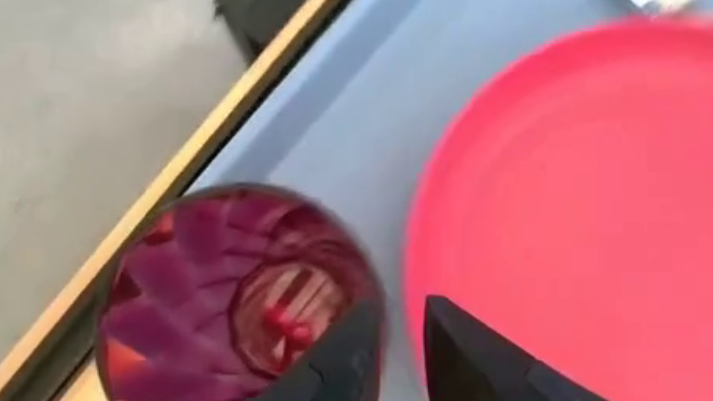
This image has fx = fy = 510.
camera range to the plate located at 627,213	24 cm
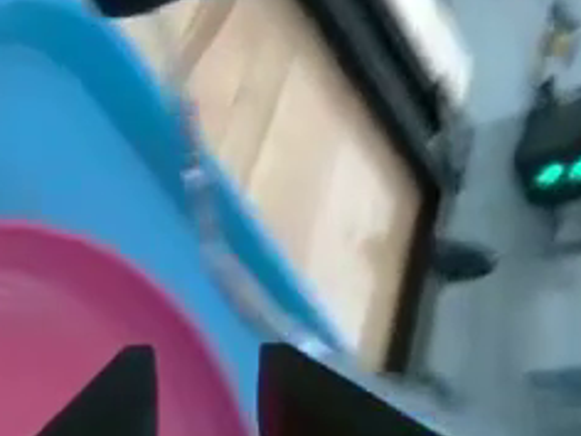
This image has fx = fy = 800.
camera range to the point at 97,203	33 cm
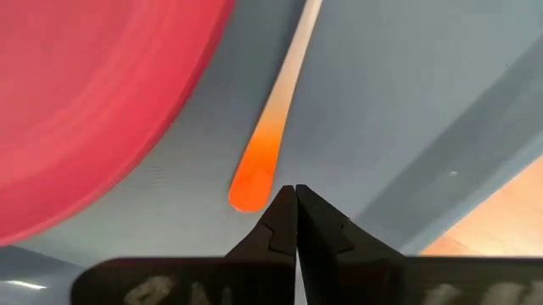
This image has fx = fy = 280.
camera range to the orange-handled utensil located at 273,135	12 cm
